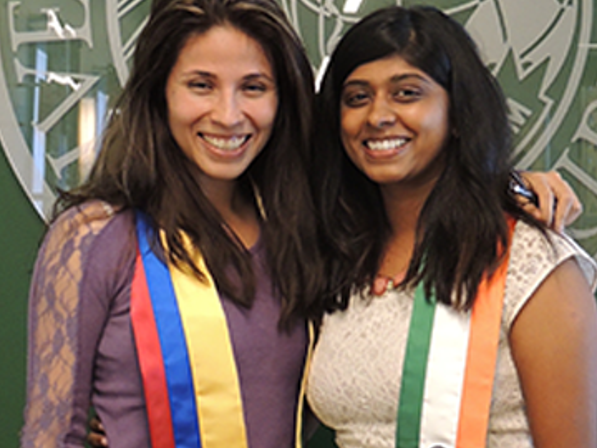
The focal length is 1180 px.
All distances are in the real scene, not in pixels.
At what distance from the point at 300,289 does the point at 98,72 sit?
22.5 inches

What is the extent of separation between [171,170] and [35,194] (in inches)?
18.3

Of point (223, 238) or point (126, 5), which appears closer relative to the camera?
point (223, 238)

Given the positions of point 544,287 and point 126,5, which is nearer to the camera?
point 544,287

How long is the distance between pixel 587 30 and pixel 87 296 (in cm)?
91

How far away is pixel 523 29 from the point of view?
179 cm

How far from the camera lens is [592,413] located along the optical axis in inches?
49.2

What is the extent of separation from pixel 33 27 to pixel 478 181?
2.57 feet

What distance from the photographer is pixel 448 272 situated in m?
1.31

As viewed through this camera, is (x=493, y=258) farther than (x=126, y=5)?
No

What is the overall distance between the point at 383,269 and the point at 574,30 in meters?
0.61

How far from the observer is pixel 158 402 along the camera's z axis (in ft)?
4.36

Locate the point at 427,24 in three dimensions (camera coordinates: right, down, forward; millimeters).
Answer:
(145, -225, 1338)

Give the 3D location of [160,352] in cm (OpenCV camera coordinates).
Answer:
(-16, 15, 133)

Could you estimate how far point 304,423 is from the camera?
149 centimetres

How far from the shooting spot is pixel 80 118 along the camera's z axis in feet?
5.81

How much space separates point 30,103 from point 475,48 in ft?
2.37

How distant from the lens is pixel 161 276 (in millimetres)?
1348

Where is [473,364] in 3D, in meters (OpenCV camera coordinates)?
(0.19, 0.15, 1.28)

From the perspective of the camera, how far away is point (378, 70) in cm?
134

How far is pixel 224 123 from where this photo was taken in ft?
4.38
